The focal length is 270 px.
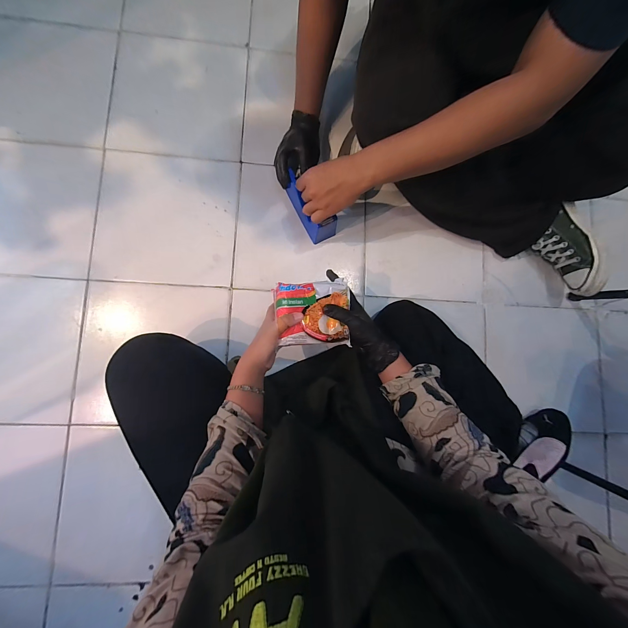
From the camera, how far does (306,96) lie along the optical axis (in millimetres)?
562

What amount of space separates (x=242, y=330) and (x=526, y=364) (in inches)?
27.49

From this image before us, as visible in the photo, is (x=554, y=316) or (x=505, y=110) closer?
(x=505, y=110)

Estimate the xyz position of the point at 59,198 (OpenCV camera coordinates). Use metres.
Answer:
(-0.542, -0.247, 0.570)

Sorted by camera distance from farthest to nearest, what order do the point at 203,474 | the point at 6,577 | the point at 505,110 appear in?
the point at 6,577
the point at 505,110
the point at 203,474

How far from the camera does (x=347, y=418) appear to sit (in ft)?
1.413

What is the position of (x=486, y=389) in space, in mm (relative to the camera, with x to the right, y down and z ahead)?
(368, 160, 571)

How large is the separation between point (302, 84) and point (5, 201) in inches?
26.22

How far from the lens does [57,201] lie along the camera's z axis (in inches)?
22.48

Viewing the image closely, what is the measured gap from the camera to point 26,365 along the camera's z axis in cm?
55.8

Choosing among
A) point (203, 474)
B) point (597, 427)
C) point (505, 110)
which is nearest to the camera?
point (203, 474)

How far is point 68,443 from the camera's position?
1.775ft

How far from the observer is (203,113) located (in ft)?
2.036

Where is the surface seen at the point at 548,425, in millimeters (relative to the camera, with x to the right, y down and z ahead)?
(501, 239, 572)

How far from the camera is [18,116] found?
1.923 ft

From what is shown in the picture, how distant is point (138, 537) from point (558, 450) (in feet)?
2.869

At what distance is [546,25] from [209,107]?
2.035 feet

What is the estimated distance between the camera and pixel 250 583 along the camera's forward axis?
17.2 cm

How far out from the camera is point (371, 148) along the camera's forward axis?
0.418 metres

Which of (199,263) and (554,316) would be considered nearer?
(199,263)

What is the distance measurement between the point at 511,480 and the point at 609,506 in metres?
0.637

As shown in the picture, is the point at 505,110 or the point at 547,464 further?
the point at 547,464

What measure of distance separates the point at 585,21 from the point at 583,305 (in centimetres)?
59.9
